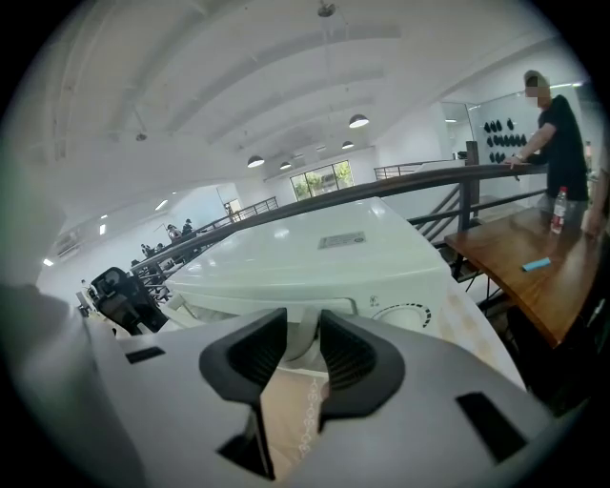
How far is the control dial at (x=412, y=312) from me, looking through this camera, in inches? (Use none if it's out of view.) 3.9 inches
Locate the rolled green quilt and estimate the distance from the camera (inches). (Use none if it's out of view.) none
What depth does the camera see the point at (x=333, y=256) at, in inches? 5.0 inches
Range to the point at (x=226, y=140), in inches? 148.0 inches
